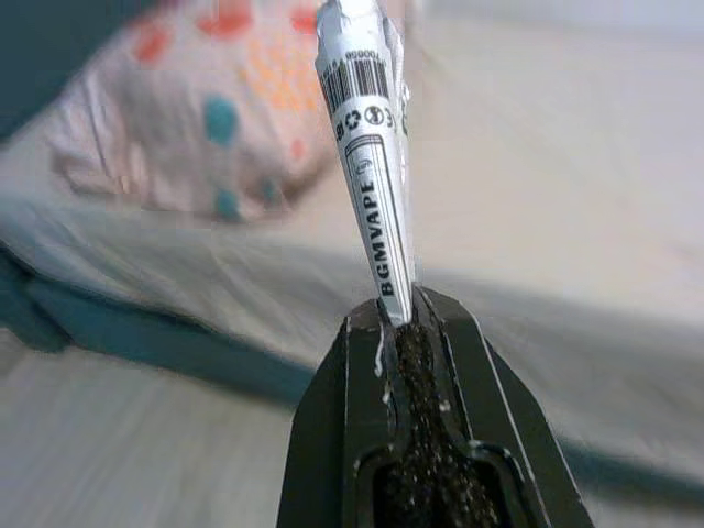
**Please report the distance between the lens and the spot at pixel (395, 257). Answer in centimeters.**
That's 8.2 cm.

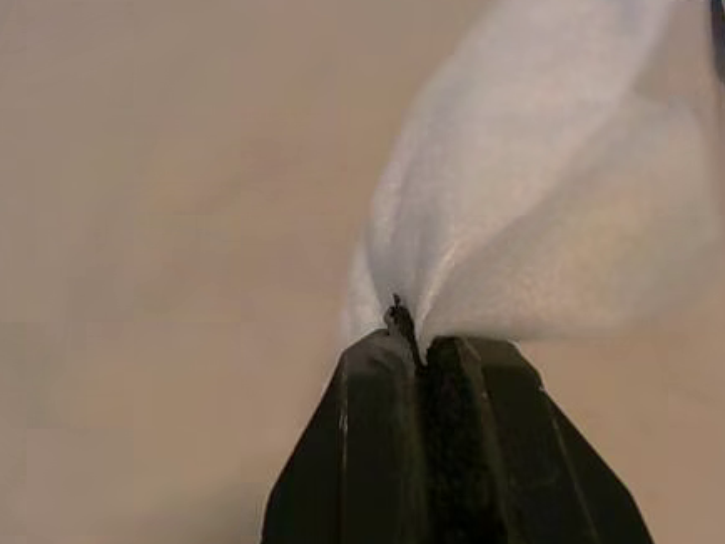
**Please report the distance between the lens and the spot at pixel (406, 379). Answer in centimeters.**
That's 7.7 cm.

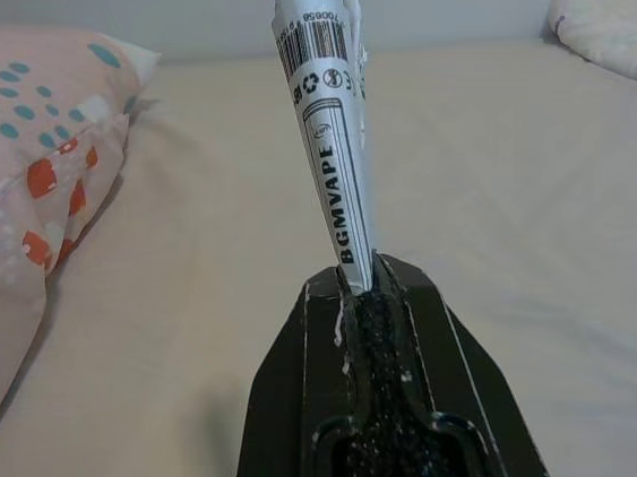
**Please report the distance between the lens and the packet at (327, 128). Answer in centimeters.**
That's 8.7 cm.

